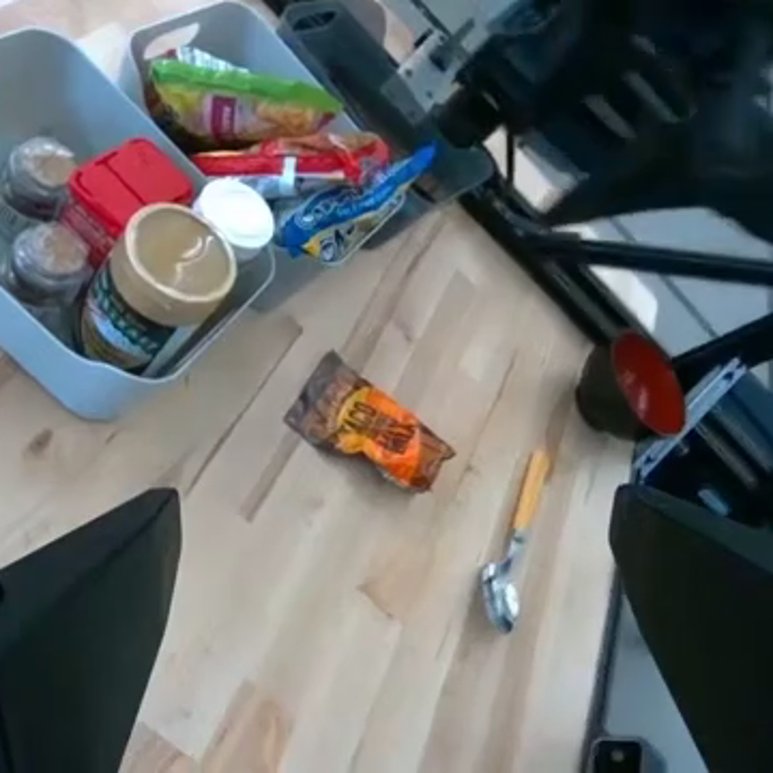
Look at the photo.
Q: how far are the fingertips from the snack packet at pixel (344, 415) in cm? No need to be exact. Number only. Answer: 40
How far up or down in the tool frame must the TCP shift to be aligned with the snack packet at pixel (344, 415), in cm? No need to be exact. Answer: 13 down
